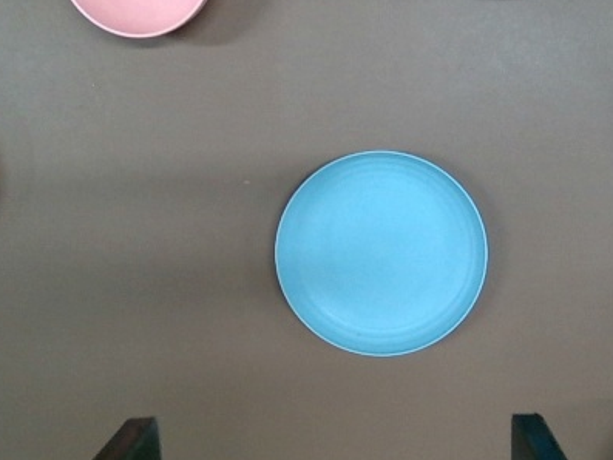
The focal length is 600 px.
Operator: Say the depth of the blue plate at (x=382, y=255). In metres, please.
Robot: 0.575 metres.
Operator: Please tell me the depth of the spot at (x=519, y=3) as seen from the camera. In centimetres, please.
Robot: 51.1 centimetres.
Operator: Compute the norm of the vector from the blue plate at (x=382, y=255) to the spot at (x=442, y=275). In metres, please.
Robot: 0.061 metres.
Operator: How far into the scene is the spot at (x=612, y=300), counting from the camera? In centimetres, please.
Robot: 55.3 centimetres.
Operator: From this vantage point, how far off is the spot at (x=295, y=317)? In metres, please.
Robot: 0.604 metres.
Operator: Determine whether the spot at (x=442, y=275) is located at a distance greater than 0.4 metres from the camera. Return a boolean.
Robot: True
